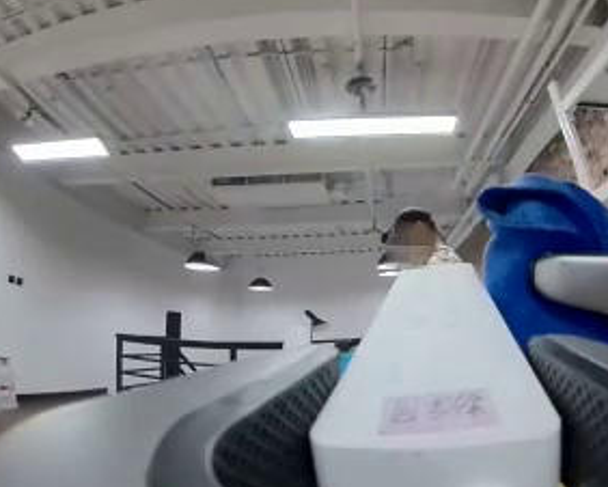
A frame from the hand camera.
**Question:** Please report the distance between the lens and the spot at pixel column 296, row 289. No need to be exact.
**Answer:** 498 centimetres

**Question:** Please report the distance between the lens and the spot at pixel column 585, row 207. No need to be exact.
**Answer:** 11 centimetres

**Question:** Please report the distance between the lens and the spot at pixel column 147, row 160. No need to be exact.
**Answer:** 361 centimetres

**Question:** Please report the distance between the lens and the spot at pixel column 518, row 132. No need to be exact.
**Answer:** 248 centimetres

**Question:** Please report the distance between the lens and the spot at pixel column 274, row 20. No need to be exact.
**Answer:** 158 centimetres

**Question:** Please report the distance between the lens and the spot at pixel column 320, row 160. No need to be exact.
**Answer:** 322 centimetres

